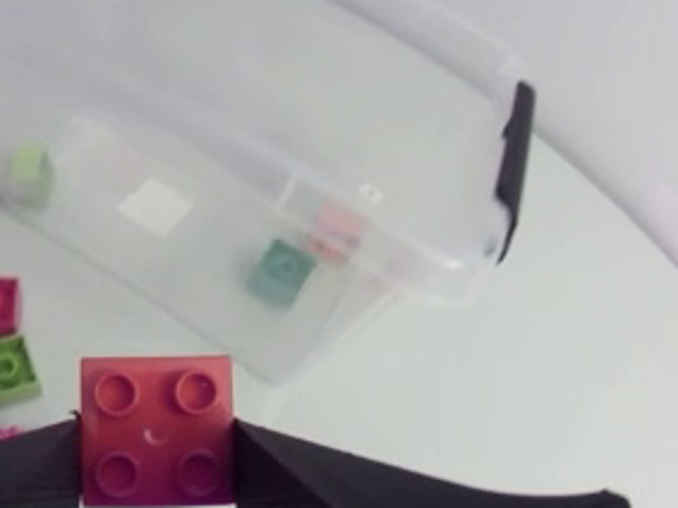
**How much farther away does the spot at <197, 353> sit than the red brick at <156, 427> in mm?**
215 mm.

**Hey, which is nearer the camera, the spot at <152, 430> or the spot at <513, 212>?**
The spot at <152, 430>.

**What's the z-distance of the spot at <85, 99> from the camera in mm?**
171 mm.

